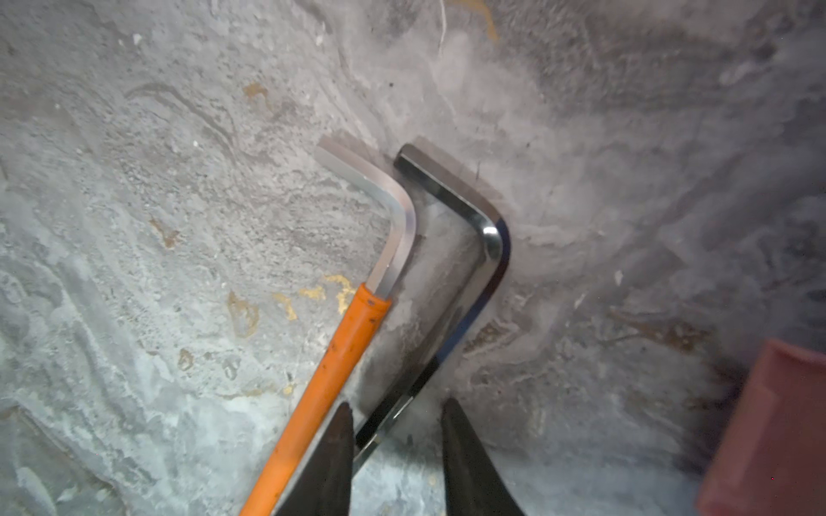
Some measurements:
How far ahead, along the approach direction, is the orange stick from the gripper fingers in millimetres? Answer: ~13 millimetres
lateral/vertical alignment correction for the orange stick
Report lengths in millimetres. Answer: left 8 millimetres, then up 30 millimetres
